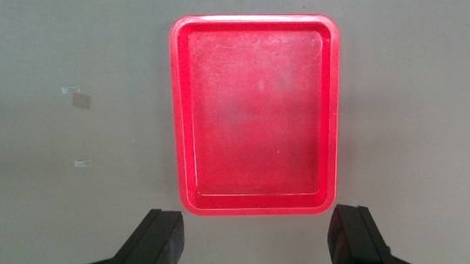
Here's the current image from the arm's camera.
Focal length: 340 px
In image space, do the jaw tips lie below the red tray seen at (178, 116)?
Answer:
Yes
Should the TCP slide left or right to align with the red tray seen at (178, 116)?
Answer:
Left
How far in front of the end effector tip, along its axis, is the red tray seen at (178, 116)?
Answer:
0.389 meters
